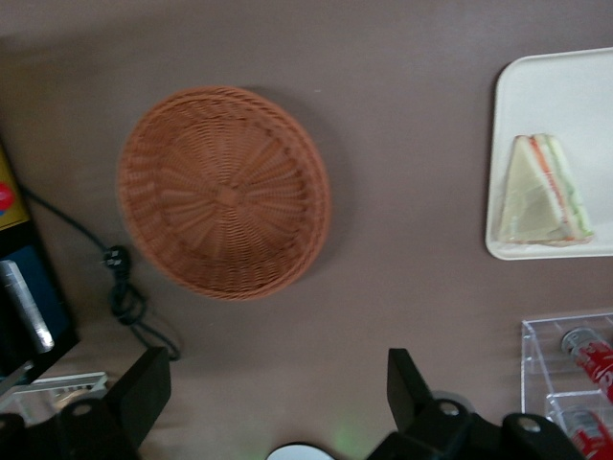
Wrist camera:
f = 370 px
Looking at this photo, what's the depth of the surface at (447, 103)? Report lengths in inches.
Seen from the camera, the surface at (447, 103) lies at a depth of 19 inches.
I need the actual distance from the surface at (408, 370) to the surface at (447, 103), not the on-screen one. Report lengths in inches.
From the surface at (408, 370) to the surface at (447, 103) it is 17 inches.
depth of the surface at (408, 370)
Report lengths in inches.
The estimated depth of the surface at (408, 370) from the camera is 5 inches.
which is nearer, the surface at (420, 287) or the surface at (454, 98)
In the comparison between the surface at (420, 287) and the surface at (454, 98), the closer to the camera is the surface at (454, 98).
